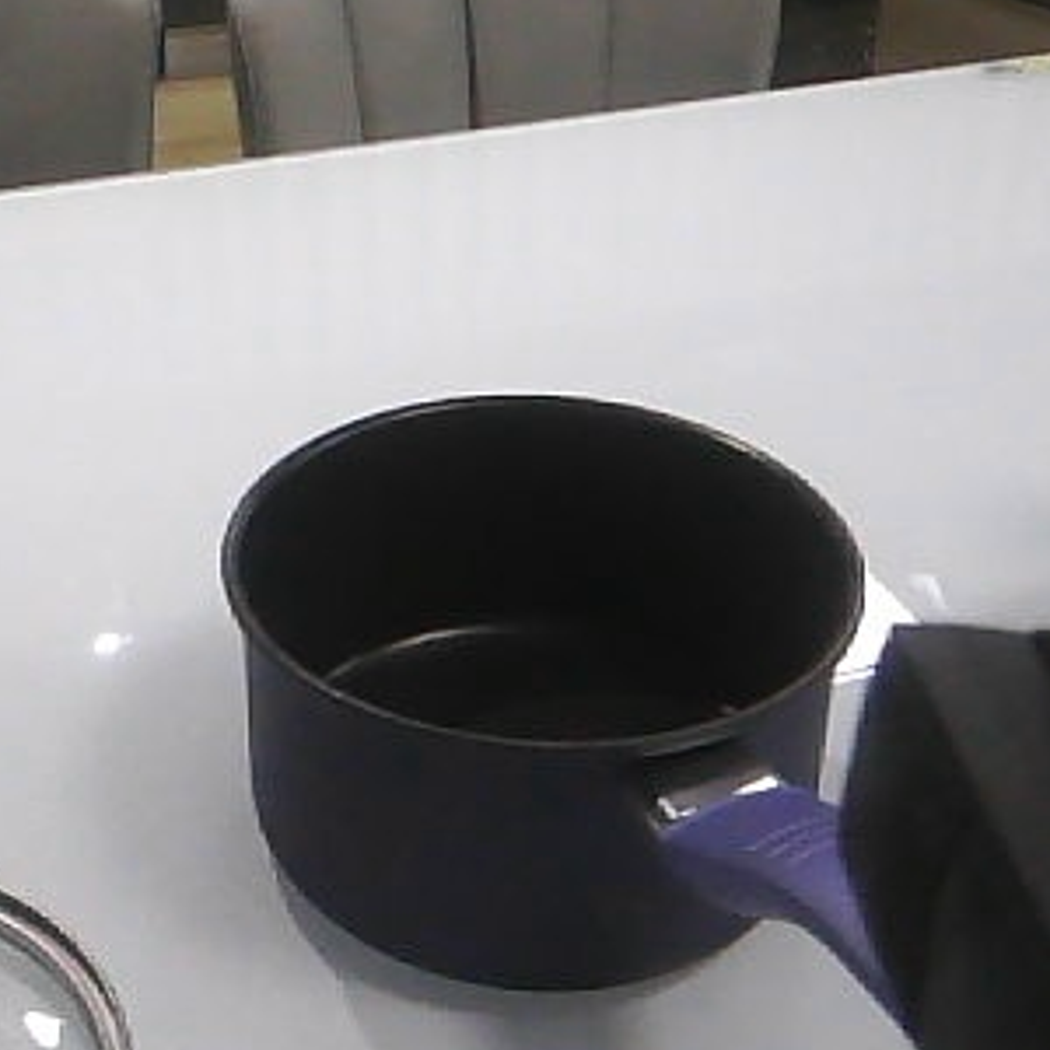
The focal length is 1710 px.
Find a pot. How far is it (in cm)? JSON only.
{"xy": [547, 628], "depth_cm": 55.3}
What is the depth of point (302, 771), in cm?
42.5
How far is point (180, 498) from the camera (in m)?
0.647
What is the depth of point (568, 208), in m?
0.907
